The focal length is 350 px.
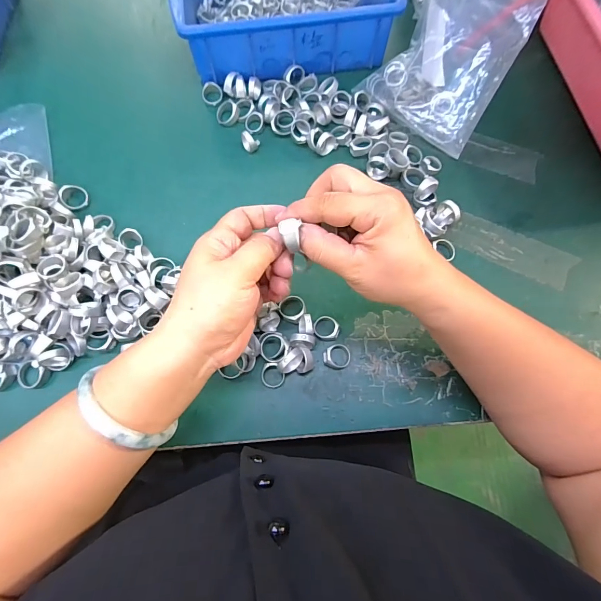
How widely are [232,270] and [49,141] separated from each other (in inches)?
13.25

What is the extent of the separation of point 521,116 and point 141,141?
453 mm

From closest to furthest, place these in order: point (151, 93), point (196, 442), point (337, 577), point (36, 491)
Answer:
point (337, 577), point (36, 491), point (196, 442), point (151, 93)

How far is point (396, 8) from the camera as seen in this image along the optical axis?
35.7 cm

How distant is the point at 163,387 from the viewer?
0.686ft

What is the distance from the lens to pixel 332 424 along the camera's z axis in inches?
11.83

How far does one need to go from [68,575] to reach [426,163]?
0.432 m

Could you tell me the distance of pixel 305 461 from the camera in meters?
0.248

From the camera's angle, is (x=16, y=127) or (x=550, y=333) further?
(x=16, y=127)

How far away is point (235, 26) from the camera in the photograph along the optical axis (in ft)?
1.155

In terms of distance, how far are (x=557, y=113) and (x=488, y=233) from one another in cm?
19.2

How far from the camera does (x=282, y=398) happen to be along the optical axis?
0.306 meters

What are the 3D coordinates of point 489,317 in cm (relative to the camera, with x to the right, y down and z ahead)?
(12.6, 1.1, 23.0)

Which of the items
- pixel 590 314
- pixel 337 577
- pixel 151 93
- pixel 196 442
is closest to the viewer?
pixel 337 577

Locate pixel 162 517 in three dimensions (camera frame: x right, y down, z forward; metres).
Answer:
(-0.082, 0.129, 0.206)

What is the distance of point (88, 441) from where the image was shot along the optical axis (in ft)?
0.675

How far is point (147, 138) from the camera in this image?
0.399 metres

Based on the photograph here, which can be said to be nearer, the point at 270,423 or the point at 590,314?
the point at 270,423

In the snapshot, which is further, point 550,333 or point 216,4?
point 216,4

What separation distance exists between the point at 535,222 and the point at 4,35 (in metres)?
0.670

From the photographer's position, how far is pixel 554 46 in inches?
16.04

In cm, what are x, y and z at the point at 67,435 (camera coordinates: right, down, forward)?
(-13.7, 8.0, 20.4)

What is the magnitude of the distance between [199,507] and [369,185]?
0.229 metres
